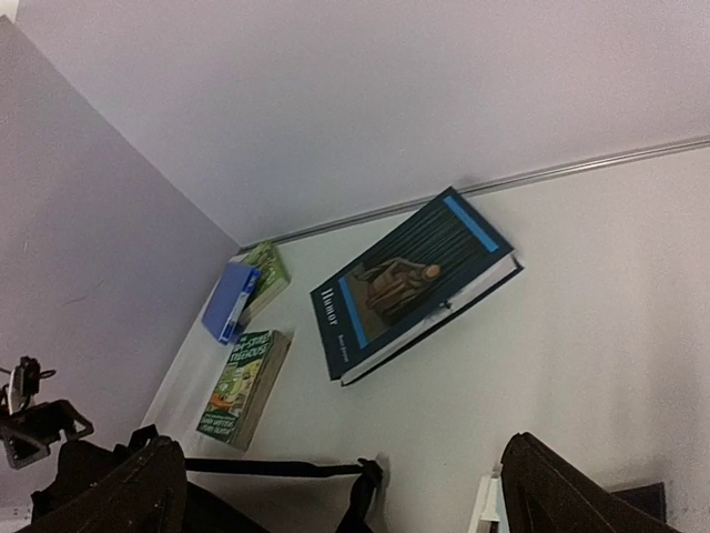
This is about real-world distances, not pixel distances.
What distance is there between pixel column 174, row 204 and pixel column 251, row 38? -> About 55.9 cm
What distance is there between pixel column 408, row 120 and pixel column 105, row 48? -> About 63.5 cm
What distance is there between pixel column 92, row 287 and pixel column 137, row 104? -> About 42.5 cm
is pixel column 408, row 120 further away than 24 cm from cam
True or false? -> True
